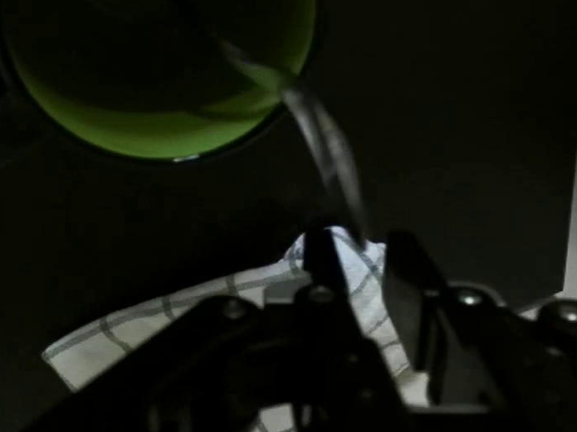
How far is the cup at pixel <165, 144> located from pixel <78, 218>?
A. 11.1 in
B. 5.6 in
B
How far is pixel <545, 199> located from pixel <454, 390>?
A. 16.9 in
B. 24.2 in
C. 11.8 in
C
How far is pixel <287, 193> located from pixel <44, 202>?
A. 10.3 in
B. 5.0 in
B
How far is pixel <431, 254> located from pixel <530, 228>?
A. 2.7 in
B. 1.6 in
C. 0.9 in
A
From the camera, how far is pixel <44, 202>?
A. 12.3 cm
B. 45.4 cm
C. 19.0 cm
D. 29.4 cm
D
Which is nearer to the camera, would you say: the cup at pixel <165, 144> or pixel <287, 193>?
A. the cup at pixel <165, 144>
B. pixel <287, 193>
A
